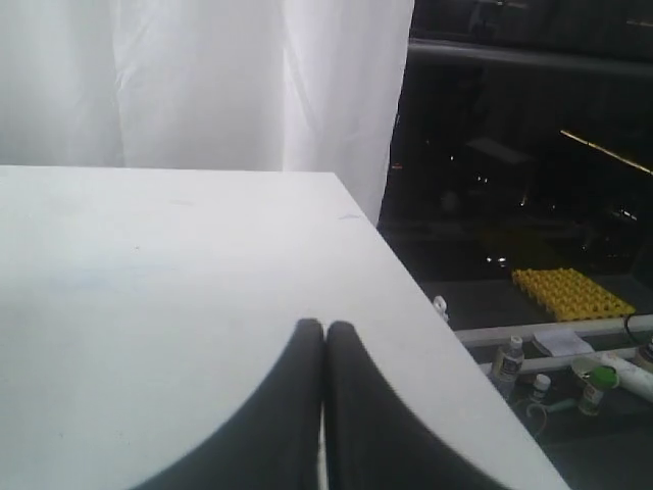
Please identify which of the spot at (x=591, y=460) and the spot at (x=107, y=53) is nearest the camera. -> spot at (x=107, y=53)
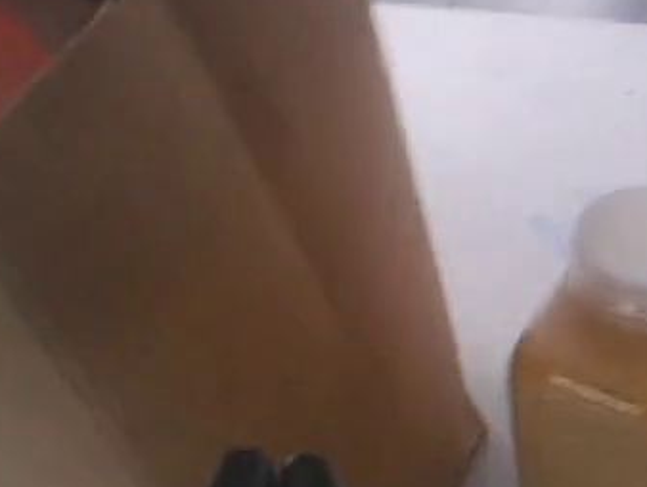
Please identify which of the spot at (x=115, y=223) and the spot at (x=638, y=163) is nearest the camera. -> spot at (x=115, y=223)
